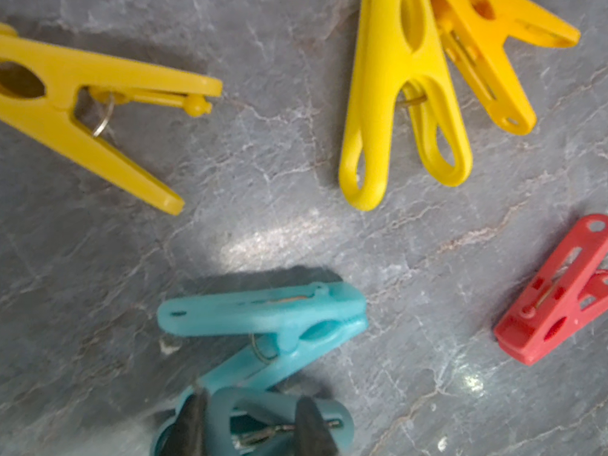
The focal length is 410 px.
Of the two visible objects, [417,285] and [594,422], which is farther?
[594,422]

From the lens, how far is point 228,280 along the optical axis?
106mm

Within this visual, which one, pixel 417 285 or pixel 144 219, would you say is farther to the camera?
pixel 417 285

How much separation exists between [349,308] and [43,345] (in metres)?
0.075

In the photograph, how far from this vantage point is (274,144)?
101 mm

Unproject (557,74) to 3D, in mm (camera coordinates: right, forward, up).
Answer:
(80, 139, 47)

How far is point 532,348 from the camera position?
15.3 centimetres

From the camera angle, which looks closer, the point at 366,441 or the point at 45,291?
the point at 45,291

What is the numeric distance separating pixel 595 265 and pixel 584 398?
76 millimetres

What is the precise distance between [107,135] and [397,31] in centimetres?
6.9

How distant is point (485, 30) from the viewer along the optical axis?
0.346 feet

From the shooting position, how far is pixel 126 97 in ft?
0.257

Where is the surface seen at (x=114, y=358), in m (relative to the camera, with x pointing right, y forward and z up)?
(-0.048, 0.098, -0.030)

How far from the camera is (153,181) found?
0.268 ft

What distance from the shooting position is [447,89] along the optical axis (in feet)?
0.333

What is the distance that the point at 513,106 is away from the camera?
0.387 ft

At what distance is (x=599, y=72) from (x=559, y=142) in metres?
0.026
